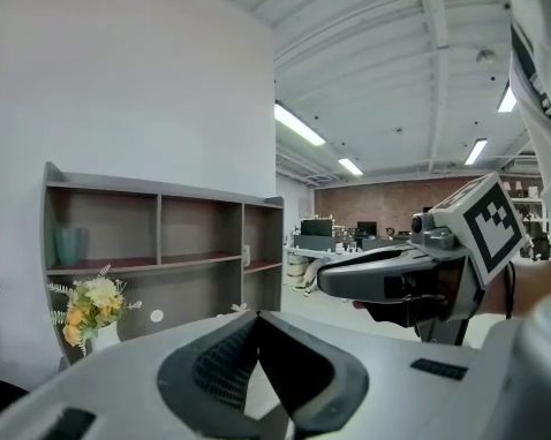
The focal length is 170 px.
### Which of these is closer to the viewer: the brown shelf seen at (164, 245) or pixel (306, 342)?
pixel (306, 342)

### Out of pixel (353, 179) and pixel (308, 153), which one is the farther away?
pixel (353, 179)

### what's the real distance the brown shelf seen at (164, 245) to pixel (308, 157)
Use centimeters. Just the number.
390

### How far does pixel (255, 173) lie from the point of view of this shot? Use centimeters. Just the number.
88

